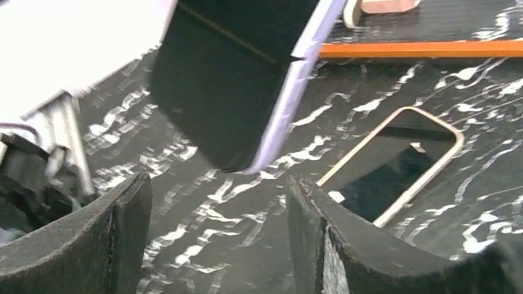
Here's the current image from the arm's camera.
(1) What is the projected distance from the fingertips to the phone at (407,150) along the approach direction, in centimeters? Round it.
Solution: About 18 centimeters
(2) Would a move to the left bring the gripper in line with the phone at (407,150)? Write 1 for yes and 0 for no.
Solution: 0
